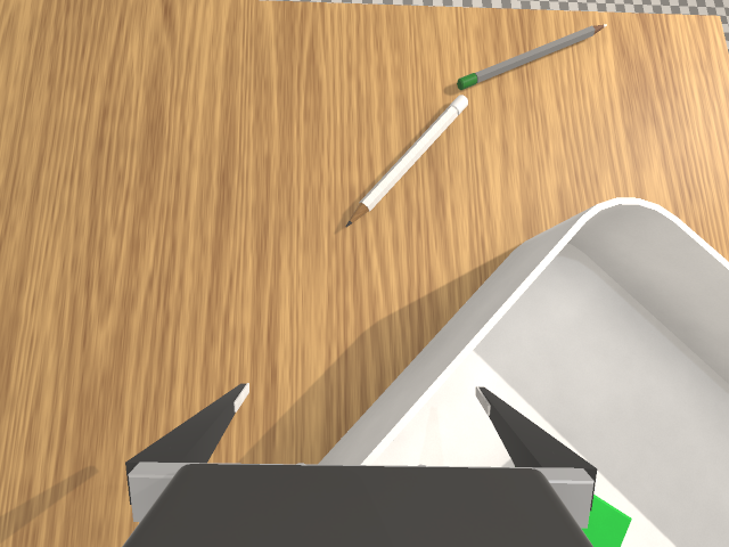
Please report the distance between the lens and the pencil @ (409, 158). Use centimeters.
Somewhere near 23.9 centimeters.
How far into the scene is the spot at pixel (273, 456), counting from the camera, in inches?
Estimated at 8.3 inches.
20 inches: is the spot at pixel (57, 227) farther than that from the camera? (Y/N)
N.
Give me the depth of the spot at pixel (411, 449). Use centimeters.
Roughly 21.3 centimeters from the viewpoint.
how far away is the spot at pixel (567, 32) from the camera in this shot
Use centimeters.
That's 27.5 centimeters.
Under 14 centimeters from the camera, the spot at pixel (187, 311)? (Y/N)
N.
